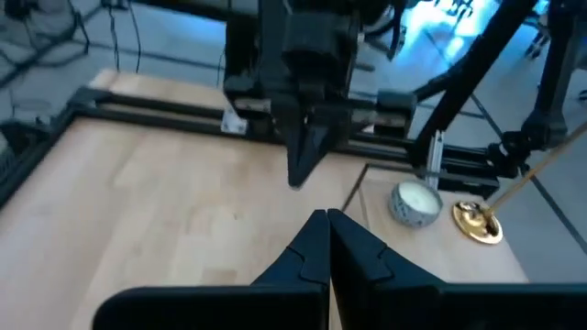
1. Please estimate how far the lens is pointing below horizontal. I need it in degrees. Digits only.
45
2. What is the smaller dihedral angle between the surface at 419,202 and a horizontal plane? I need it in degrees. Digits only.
6
